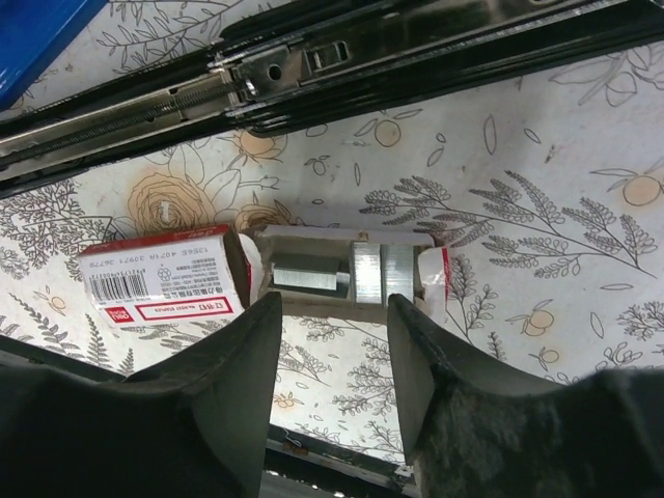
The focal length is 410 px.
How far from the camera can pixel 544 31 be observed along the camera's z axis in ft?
0.371

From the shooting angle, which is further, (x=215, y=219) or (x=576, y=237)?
(x=215, y=219)

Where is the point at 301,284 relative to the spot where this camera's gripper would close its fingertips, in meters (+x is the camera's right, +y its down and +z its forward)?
(-0.013, -0.006, 0.014)

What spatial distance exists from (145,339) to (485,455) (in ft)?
0.640

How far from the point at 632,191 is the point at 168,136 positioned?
157mm

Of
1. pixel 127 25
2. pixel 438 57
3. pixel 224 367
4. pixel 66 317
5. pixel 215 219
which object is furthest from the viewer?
pixel 66 317

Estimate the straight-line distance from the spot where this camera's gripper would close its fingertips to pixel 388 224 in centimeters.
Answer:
3.8

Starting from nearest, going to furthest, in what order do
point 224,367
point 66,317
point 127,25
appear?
1. point 224,367
2. point 127,25
3. point 66,317

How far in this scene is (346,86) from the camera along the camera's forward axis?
121 mm

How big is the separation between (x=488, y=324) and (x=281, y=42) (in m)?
0.134

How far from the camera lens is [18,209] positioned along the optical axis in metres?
0.185

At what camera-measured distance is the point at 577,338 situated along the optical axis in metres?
0.168

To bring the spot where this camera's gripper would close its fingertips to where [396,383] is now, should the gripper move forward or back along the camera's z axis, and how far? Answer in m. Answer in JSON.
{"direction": "back", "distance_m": 0.023}

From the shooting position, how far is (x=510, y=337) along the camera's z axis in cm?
17.3

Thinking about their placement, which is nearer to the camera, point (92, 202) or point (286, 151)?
point (286, 151)

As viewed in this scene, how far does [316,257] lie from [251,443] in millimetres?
79

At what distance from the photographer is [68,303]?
20.8cm

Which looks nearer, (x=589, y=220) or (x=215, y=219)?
(x=589, y=220)

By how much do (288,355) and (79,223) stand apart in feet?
0.375

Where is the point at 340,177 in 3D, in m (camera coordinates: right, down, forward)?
(0.002, -0.029, 0.154)

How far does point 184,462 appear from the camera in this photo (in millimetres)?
61

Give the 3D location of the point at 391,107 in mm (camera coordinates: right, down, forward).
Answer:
(18, -48, 133)

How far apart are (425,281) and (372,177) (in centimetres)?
4.5

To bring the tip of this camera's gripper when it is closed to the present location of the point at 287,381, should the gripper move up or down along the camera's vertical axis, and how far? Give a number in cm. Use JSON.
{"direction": "down", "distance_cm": 4.6}

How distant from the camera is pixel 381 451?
0.220 meters

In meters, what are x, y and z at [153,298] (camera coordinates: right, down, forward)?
(-0.077, 0.019, 0.170)

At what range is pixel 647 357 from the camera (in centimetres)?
16.7
